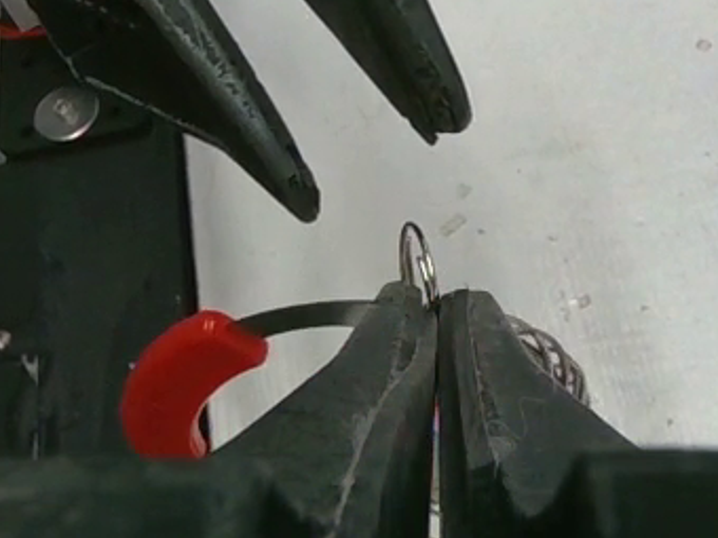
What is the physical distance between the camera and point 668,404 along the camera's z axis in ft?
1.098

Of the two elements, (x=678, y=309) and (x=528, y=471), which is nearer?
(x=528, y=471)

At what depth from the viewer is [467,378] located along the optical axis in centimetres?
10.4

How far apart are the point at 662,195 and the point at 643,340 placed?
6.5cm

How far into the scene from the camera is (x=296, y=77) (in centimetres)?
42.7

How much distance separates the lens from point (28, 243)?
0.408m

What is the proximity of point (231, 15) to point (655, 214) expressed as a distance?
0.225 metres

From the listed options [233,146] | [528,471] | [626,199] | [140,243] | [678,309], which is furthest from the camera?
[140,243]

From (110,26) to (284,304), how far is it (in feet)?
0.696

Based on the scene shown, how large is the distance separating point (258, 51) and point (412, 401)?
1.174ft

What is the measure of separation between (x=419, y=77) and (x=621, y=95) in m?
0.273

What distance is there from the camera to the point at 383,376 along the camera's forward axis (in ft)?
0.344

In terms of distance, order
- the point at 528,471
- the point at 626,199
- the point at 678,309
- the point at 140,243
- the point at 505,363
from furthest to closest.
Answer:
the point at 140,243 → the point at 626,199 → the point at 678,309 → the point at 505,363 → the point at 528,471

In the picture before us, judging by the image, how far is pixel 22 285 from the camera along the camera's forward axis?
0.400m

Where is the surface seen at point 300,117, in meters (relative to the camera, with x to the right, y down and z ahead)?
(-0.025, -0.069, 0.416)

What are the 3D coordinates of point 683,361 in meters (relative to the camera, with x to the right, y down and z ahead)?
(0.123, 0.035, 0.340)

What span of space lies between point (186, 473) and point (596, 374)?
0.320m

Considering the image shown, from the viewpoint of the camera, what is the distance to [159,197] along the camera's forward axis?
0.408m

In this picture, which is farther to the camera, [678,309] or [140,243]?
[140,243]

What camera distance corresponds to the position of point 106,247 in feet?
1.316

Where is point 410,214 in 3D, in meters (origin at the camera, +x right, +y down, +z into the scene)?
(0.023, -0.023, 0.387)

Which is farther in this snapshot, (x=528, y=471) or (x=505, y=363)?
(x=505, y=363)

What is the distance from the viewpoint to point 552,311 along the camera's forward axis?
1.175 feet
